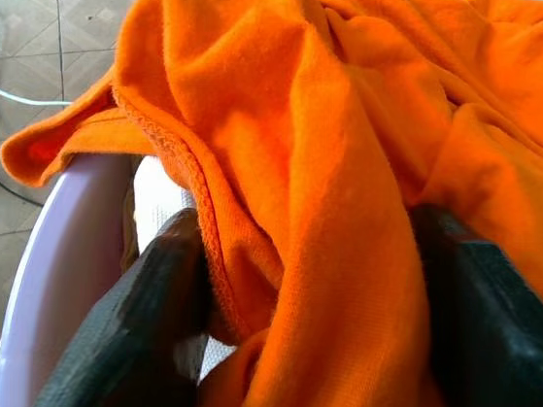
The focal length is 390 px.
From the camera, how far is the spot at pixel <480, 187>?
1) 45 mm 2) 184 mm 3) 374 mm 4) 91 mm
4) 91 mm
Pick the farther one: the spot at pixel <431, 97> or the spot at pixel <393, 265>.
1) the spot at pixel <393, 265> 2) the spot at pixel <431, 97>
2) the spot at pixel <431, 97>
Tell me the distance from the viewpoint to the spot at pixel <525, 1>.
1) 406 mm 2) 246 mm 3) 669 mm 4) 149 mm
4) 149 mm
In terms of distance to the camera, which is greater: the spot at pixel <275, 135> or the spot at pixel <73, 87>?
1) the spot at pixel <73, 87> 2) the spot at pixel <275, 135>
1) the spot at pixel <73, 87>
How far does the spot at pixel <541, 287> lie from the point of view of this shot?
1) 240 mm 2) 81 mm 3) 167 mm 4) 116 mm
2) 81 mm
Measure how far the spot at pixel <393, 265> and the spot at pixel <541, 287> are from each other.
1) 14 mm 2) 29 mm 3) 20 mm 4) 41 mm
4) 41 mm
